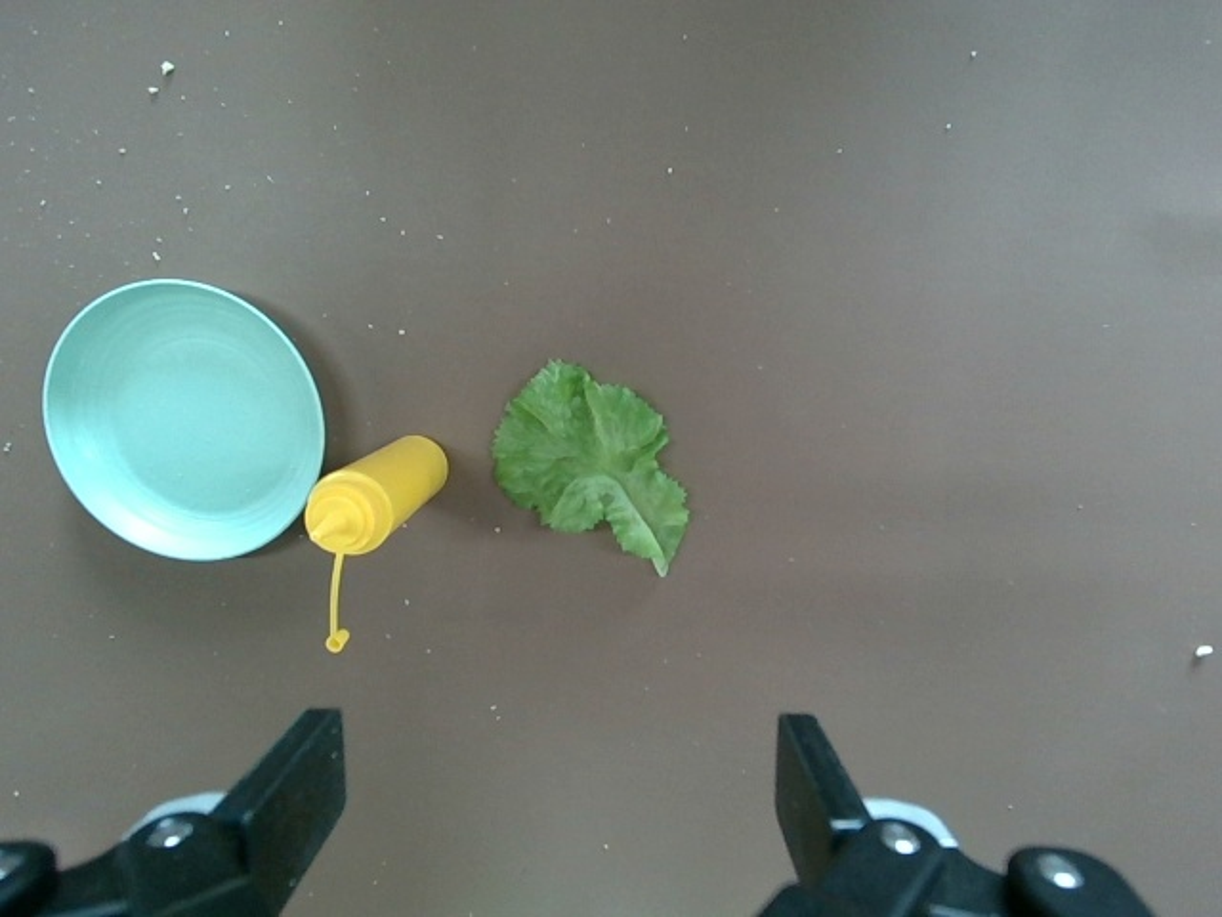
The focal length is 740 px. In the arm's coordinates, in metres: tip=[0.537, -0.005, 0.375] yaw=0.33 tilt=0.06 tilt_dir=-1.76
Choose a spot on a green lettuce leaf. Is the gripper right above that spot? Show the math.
Green lettuce leaf: pixel (590, 465)
Where the gripper would land: (612, 457)
Gap right in the picture ≈ -0.015 m
Gap up in the picture ≈ -0.007 m
Picture right, in the arm's axes = (cos(yaw), sin(yaw)) = (cos(0.33), sin(0.33)) = (0.946, 0.324)
Picture up, in the arm's axes = (-sin(yaw), cos(yaw)) = (-0.324, 0.946)
Move = gap right · picture right + gap up · picture up = -0.015 · (0.946, 0.324) + (-0.007) · (-0.324, 0.946) = (-0.012, -0.011) m
Target = tip + move = (0.537, -0.005) + (-0.012, -0.011) = (0.525, -0.016) m
Length of the move = √((-0.012)² + (-0.011)²) = 0.016 m
Lined up (within 0.02 m)? 0.016 < 0.02, so yes
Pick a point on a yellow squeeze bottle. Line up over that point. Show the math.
Yellow squeeze bottle: pixel (377, 493)
Where the gripper would land: (612, 457)
Gap right in the picture ≈ -0.125 m
Gap up in the picture ≈ 0.002 m
Picture right, in the arm's axes = (cos(yaw), sin(yaw)) = (cos(0.33), sin(0.33)) = (0.946, 0.324)
Picture up, in the arm's axes = (-sin(yaw), cos(yaw)) = (-0.324, 0.946)
Move = gap right · picture right + gap up · picture up = -0.125 · (0.946, 0.324) + 0.002 · (-0.324, 0.946) = (-0.119, -0.039) m
Target = tip + move = (0.537, -0.005) + (-0.119, -0.039) = (0.418, -0.044) m
Length of the move = √((-0.119)² + (-0.039)²) = 0.125 m
Lined up already (within 0.02 m)? 0.125 ≥ 0.02, so no
